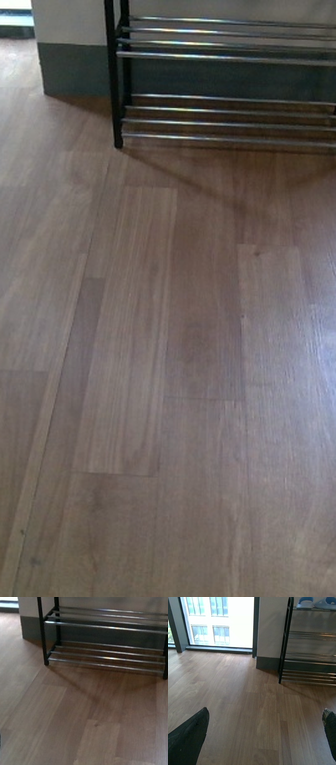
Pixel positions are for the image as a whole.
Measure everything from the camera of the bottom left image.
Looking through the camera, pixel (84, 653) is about 120.7 cm away.
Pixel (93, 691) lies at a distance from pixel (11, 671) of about 35.0 cm.
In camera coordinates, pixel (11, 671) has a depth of 106.8 cm.
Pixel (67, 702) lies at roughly 90.6 cm from the camera.
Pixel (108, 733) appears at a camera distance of 78.3 cm.
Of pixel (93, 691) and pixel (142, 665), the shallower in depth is pixel (93, 691).
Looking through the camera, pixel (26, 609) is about 128.7 cm away.
